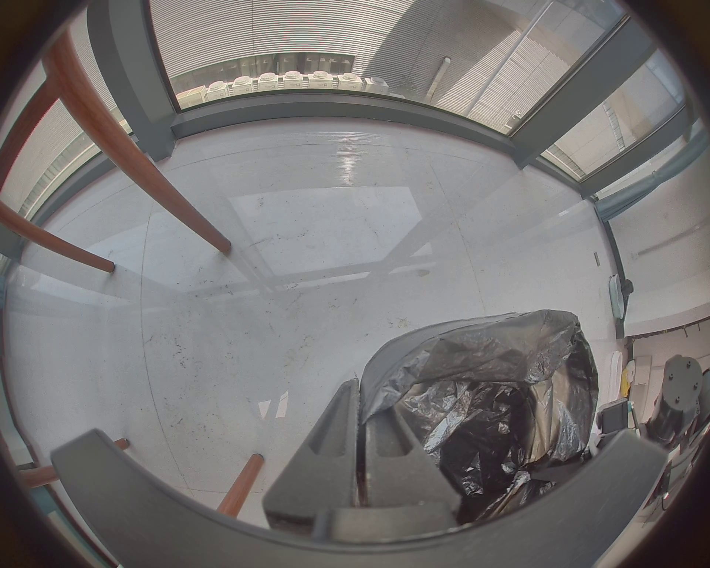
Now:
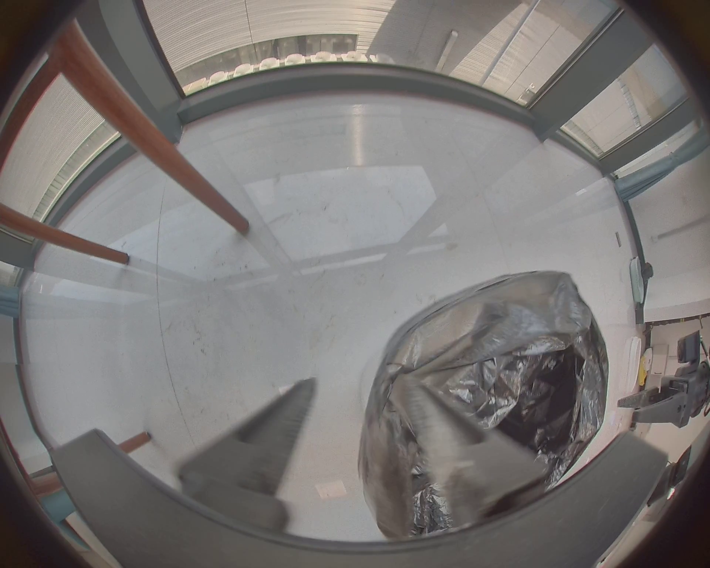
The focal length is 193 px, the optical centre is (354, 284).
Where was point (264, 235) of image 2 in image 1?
[245, 257]
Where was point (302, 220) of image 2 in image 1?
[283, 244]
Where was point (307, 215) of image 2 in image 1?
[287, 240]
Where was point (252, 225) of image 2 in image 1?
[234, 248]
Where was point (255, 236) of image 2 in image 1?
[237, 257]
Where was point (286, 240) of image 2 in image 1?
[266, 263]
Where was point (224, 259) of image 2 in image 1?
[207, 277]
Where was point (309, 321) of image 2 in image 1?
[284, 340]
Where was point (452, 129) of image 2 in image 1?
[433, 158]
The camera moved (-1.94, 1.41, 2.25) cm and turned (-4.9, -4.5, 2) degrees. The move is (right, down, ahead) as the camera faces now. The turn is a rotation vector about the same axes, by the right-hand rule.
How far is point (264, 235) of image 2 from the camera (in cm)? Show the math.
In image 1: (245, 257)
Lens distortion: too large to triangulate
Estimated depth ≈ 33.5 cm
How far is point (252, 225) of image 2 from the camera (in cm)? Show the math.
In image 1: (234, 248)
Lens distortion: too large to triangulate
Estimated depth ≈ 33.5 cm
